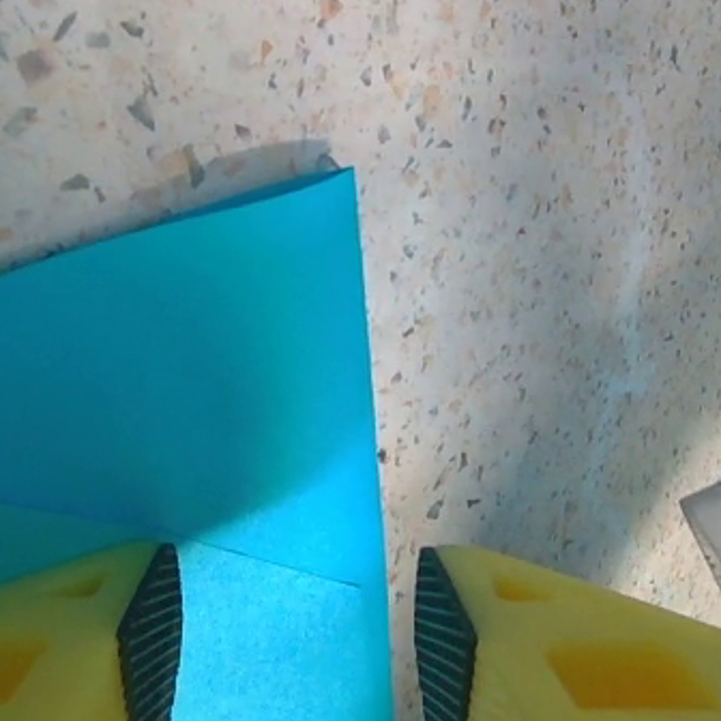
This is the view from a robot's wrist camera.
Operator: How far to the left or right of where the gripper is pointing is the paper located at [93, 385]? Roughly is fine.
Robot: 2 centimeters left
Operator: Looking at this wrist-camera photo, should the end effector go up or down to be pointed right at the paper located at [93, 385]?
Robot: up
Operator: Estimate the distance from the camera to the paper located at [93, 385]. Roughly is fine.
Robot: 9 centimeters
